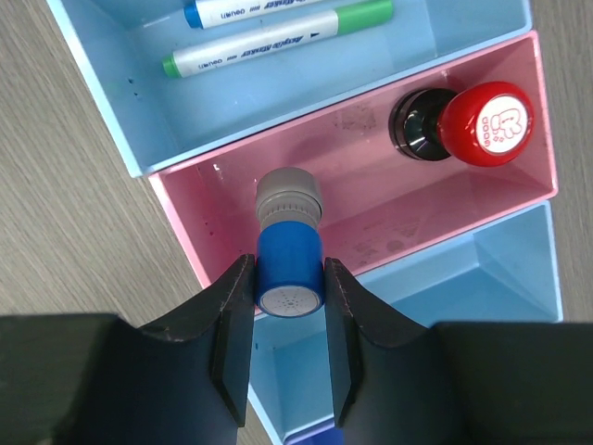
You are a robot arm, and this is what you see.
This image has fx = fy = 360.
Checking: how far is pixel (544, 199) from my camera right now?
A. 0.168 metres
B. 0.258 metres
A
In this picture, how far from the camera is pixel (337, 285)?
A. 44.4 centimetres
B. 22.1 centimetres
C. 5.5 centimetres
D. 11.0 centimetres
D
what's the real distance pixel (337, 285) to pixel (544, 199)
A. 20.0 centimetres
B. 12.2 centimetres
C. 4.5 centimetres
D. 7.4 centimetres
B
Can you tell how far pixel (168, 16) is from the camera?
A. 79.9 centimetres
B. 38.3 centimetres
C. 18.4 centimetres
C
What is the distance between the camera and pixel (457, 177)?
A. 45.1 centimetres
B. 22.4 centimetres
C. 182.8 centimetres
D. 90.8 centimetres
B
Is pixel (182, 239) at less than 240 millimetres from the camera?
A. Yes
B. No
A
